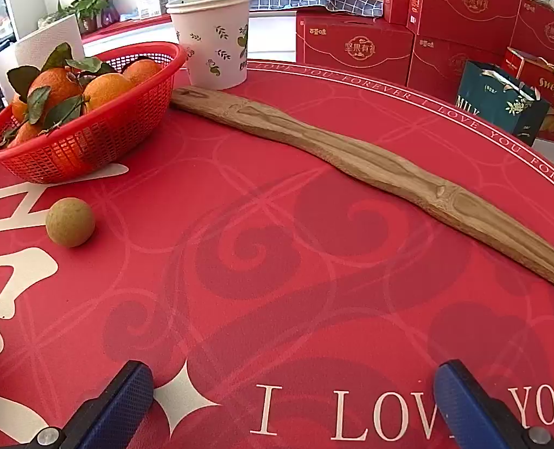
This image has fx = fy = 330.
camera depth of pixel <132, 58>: 9.8 inches
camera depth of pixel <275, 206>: 6.4 inches
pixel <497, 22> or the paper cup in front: The paper cup
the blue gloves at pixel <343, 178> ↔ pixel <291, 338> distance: Not found
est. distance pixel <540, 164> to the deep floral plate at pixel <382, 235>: Not in frame
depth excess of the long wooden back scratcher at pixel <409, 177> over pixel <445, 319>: 1.9 inches
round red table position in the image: <301, 280>
